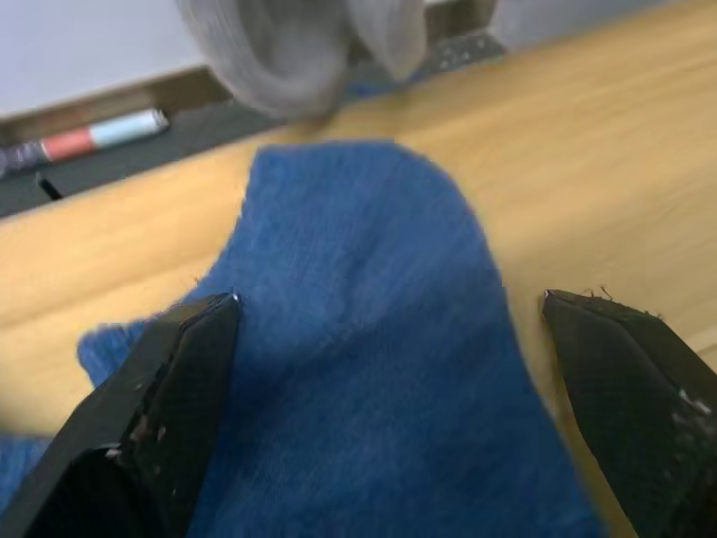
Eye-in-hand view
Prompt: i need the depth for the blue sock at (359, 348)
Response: 4 in

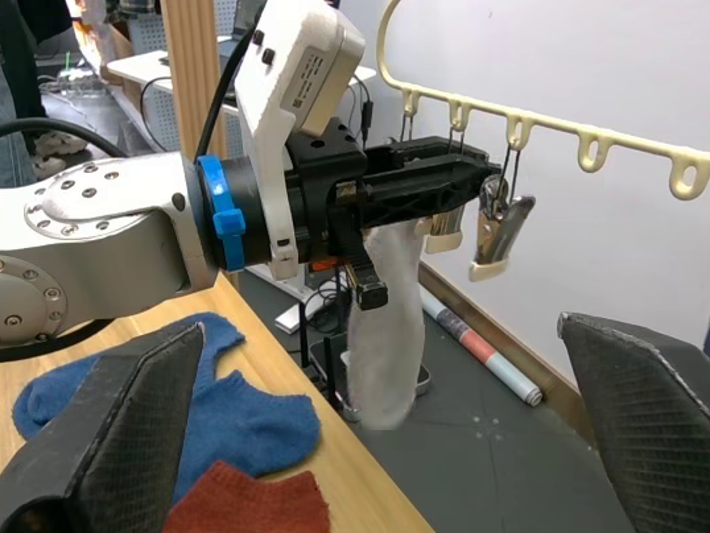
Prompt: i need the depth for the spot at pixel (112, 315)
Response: 8 in

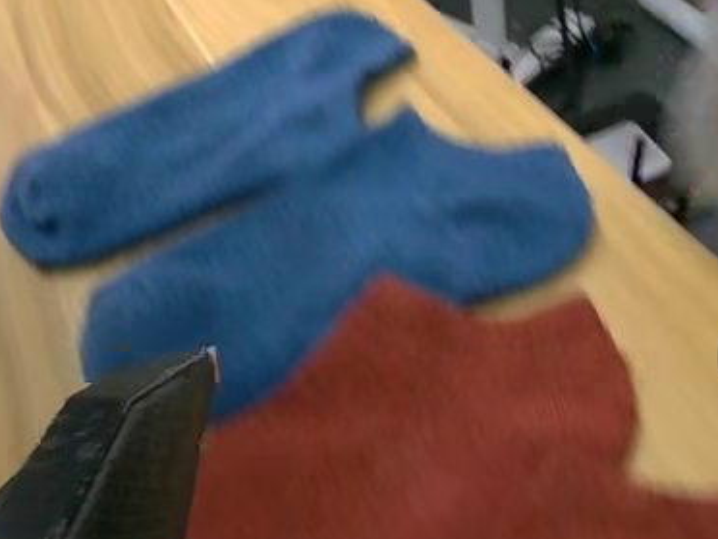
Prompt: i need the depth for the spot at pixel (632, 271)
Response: 9 in

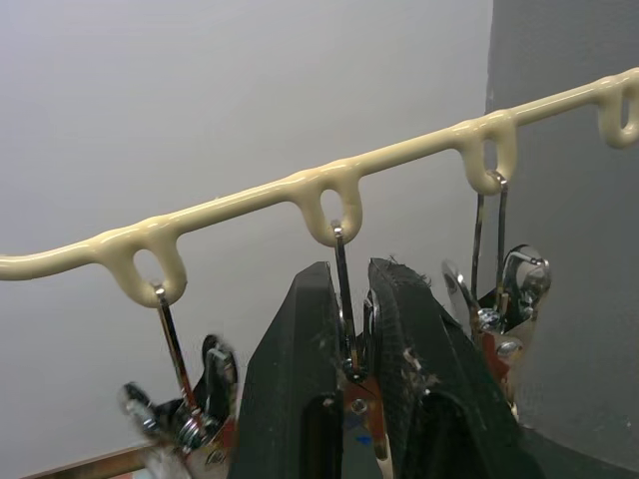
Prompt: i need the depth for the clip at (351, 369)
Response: 3 in

